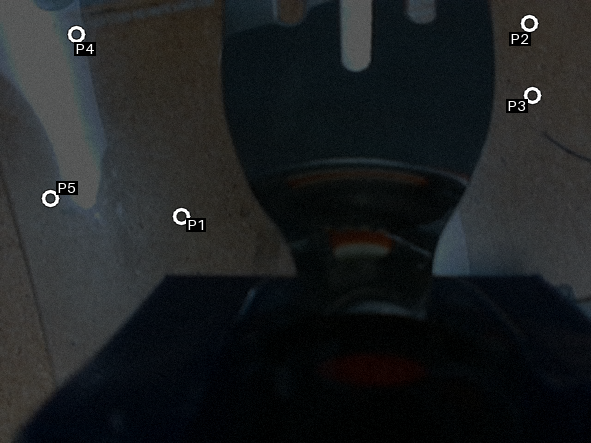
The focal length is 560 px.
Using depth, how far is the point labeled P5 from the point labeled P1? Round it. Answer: 6 cm
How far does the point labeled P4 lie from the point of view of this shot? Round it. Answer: 24 cm
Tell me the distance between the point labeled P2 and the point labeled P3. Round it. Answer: 3 cm
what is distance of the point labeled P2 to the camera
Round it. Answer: 25 cm
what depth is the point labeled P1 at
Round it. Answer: 25 cm
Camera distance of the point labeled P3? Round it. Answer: 26 cm
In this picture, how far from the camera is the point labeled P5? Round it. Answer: 25 cm
